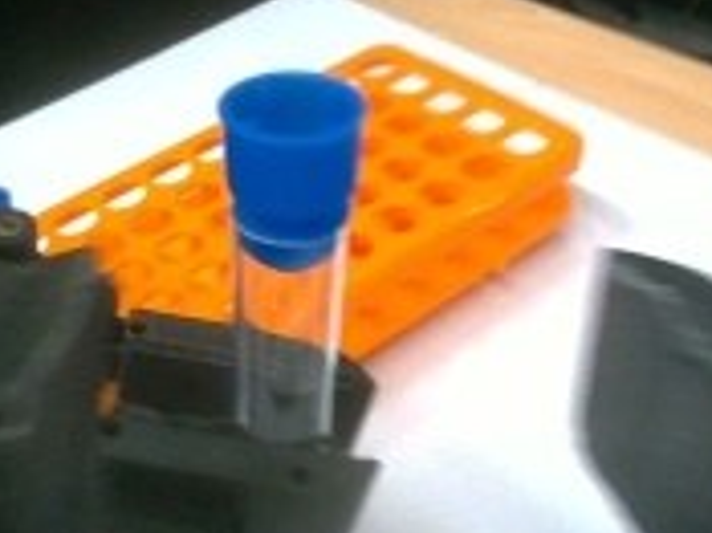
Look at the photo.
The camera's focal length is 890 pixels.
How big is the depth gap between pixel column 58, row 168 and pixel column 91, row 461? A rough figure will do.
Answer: Something like 348 mm.
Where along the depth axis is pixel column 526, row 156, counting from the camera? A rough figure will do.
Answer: 350 mm.
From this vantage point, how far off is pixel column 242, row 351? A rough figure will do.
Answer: Somewhere near 124 mm.
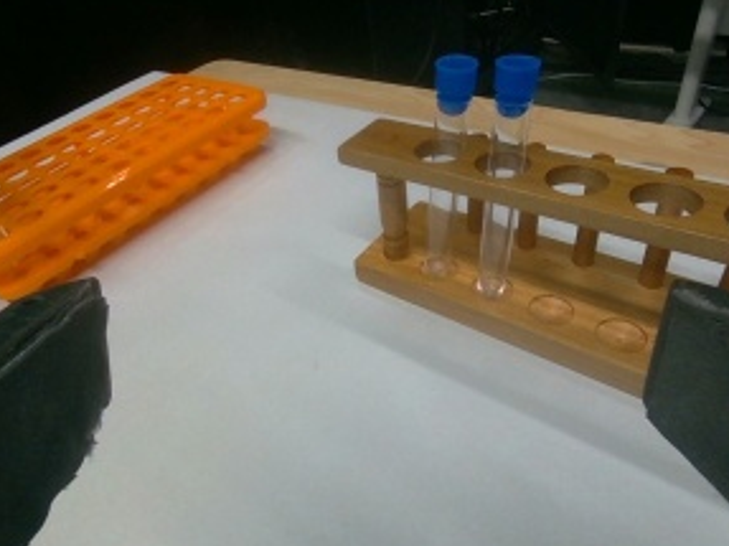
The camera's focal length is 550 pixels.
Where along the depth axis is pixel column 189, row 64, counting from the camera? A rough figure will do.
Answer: 1483 mm.
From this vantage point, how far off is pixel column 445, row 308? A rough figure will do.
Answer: Somewhere near 283 mm.
